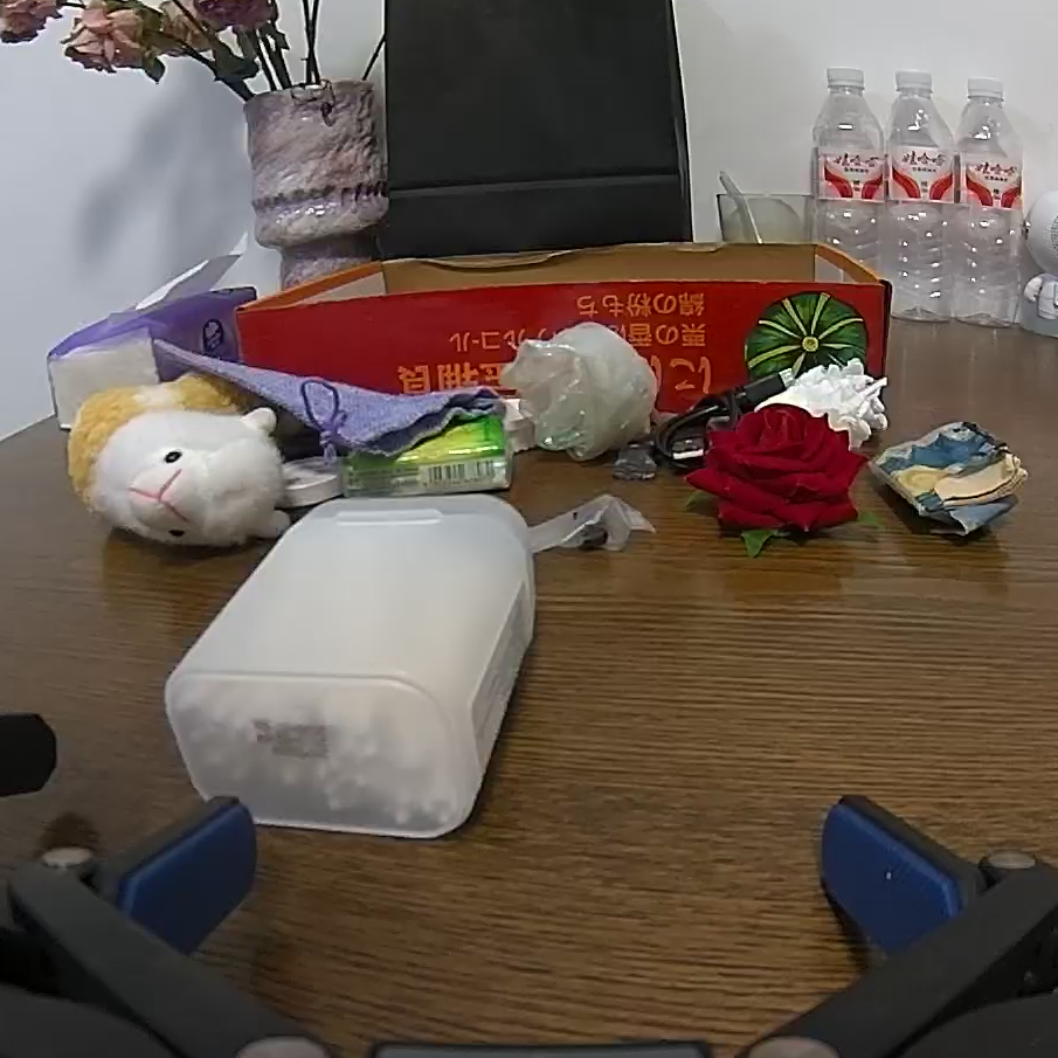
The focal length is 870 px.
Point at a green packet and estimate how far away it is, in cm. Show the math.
Pixel: (469, 457)
Edges: (343, 466), (509, 451)
Size in the image = sqrt((509 - 343)**2 + (466 - 451)**2) = 167 px
Real size ~ 6.6 cm
Distance from the camera = focal length * real size / size in the image = 870 * 6.6 / 167 = 34.4 cm
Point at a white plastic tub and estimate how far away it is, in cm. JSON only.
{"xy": [346, 695], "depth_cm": 15.9}
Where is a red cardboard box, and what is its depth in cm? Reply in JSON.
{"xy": [703, 309], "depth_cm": 38.6}
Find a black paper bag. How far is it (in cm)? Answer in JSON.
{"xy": [534, 92], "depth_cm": 63.7}
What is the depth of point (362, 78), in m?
0.755
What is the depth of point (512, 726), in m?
0.207
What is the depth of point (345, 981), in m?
0.141
